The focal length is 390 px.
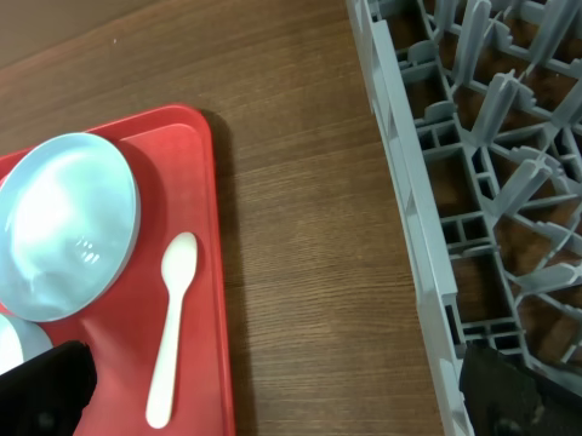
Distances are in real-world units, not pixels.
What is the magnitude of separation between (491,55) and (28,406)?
344 mm

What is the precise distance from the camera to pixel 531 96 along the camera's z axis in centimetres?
27.1

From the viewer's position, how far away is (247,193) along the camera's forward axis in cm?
33.9

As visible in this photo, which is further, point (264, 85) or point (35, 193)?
point (35, 193)

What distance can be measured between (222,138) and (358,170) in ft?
0.423

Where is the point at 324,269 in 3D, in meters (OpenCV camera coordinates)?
(0.025, 0.040, 0.305)

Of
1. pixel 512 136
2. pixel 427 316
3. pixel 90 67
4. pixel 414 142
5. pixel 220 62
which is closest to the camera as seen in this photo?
pixel 414 142

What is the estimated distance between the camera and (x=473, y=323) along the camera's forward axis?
260 mm

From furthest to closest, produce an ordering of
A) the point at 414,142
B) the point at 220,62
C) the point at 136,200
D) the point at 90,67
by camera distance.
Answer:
the point at 90,67, the point at 220,62, the point at 136,200, the point at 414,142

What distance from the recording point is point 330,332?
11.51 inches

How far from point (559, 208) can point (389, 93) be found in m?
0.146

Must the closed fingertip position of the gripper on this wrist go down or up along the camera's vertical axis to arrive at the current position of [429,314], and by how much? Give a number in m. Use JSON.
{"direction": "down", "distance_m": 0.020}

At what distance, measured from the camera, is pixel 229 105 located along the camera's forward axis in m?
0.366

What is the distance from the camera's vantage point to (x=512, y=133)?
0.274m

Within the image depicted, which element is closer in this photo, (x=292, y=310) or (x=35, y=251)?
(x=292, y=310)

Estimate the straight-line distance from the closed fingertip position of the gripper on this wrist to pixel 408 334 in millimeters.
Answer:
207

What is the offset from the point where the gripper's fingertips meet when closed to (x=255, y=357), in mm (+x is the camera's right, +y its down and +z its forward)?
(-23, 73, 208)

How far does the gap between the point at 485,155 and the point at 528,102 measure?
0.046 m

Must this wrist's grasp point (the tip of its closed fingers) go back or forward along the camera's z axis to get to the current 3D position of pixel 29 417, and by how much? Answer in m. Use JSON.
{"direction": "back", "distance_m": 0.024}

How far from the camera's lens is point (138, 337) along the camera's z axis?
0.331m

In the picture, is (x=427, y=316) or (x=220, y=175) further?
(x=220, y=175)

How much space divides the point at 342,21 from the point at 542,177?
0.767 ft

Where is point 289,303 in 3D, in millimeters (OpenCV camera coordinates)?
(-2, 66, 306)

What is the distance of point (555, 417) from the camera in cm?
6.6

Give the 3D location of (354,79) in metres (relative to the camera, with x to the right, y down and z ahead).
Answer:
(0.054, -0.119, 0.338)

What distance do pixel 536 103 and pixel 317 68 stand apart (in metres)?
0.173

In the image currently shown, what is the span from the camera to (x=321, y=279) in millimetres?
304
